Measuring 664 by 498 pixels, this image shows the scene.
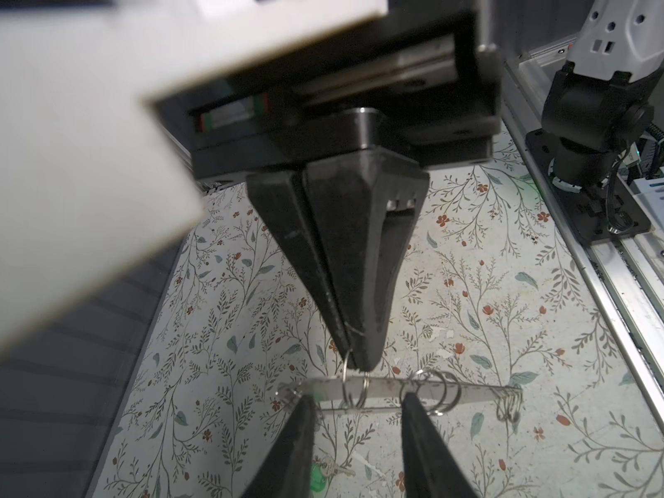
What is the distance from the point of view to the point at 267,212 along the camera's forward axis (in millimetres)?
92

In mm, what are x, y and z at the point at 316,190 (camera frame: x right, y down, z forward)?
(-4, -15, 80)

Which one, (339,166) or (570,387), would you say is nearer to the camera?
(339,166)

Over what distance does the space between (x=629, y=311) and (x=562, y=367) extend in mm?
90

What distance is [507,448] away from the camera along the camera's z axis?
260mm

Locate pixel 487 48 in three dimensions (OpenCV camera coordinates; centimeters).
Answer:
(3.2, -3.8, 5.5)

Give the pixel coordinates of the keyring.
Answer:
(458, 392)

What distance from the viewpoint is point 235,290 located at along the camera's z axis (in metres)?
0.54

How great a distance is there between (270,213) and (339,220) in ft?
0.08

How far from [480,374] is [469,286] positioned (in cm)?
10.2

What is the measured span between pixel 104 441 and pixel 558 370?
27.23 inches

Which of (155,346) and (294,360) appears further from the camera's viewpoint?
(155,346)

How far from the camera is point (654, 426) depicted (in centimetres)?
22.2

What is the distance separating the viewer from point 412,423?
0.08 m

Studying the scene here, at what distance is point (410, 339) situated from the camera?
1.155 feet

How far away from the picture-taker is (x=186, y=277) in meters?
0.62

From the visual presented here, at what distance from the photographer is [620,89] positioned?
9.17 inches

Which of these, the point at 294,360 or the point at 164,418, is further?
the point at 164,418

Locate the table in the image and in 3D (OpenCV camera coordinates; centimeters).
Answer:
(517, 302), at (22.4, 6.0, 31.8)
